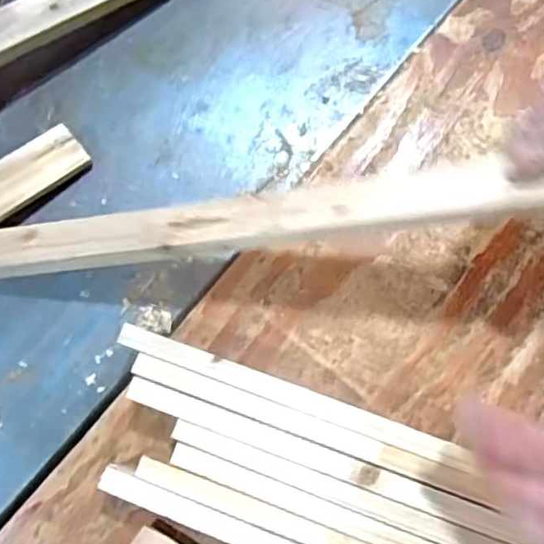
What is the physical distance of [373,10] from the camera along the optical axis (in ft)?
1.82

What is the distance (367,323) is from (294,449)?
0.370ft

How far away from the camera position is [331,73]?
543 mm

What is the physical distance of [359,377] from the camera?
46.8 centimetres

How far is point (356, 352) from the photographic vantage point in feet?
1.55

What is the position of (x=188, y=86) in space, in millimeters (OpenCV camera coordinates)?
(-74, -166, 555)

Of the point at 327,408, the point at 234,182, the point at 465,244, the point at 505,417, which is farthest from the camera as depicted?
the point at 234,182

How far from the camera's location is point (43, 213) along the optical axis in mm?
523

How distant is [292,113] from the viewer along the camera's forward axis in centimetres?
53.8

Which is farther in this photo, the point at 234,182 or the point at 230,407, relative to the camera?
the point at 234,182

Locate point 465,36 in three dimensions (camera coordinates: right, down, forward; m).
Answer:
(0.167, -0.204, 0.522)

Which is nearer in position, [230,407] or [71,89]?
[230,407]

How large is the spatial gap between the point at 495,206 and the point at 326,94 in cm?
22.2

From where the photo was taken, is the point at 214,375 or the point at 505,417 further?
the point at 214,375

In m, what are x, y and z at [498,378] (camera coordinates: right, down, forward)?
(0.169, 0.080, 0.458)

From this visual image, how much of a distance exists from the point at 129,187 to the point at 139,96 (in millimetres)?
88

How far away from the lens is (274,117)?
539 millimetres

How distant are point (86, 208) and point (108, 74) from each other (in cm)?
12.7

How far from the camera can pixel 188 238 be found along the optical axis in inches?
17.31

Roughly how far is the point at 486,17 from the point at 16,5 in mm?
400

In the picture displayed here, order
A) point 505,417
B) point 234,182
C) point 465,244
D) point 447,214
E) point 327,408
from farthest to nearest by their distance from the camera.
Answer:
point 234,182, point 465,244, point 327,408, point 447,214, point 505,417

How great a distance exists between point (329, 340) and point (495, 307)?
0.428 ft

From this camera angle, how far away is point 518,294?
0.47 metres
